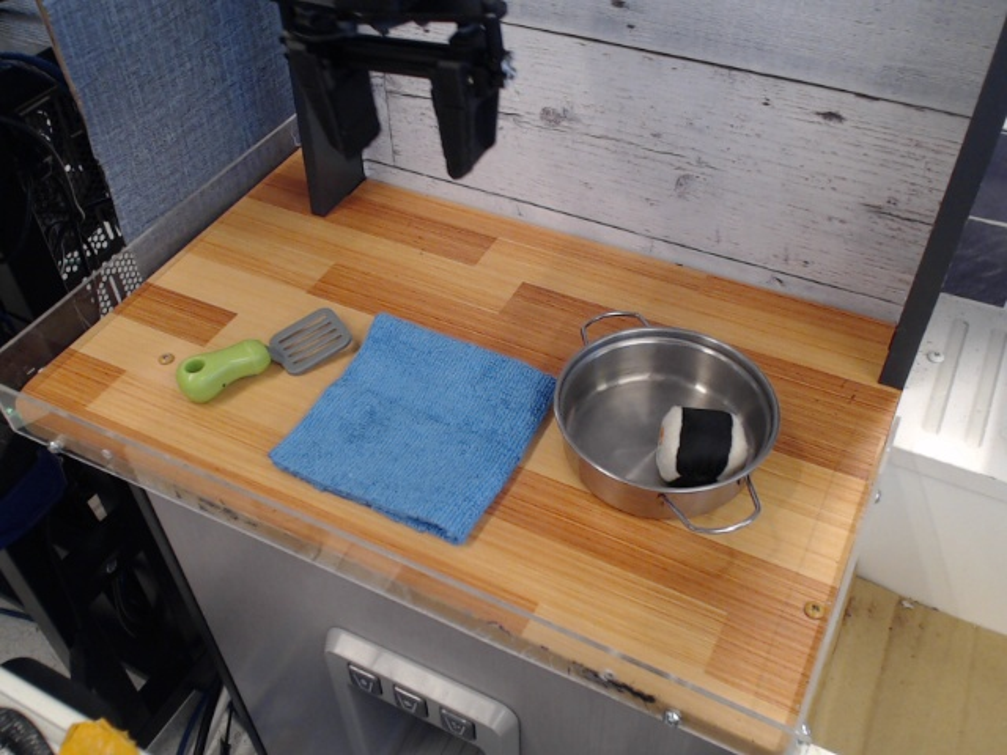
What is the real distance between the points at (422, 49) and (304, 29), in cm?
5.1
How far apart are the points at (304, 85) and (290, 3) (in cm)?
3.1
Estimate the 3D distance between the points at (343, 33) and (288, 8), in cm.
2.3
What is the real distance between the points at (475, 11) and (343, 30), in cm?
7.3
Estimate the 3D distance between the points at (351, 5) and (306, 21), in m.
0.04
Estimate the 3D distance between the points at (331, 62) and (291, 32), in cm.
2.3
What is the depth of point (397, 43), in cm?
36.6
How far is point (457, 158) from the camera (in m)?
0.37
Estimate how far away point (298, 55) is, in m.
0.37
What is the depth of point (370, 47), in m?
0.37
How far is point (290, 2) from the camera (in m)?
0.36
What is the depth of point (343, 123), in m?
0.39
